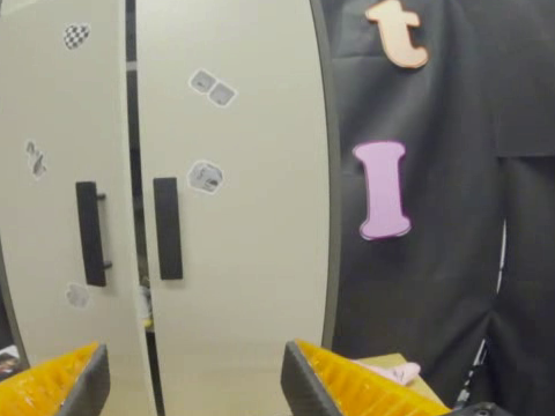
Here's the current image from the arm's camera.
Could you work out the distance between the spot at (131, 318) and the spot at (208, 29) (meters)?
0.450
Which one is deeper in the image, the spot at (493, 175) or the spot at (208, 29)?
spot at (493, 175)
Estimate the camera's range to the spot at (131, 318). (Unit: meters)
0.432
